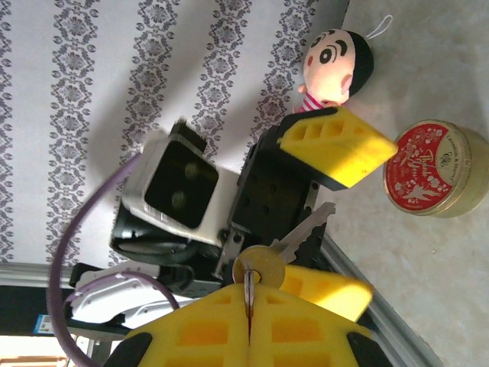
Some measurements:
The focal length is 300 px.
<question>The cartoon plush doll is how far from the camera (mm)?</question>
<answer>427 mm</answer>
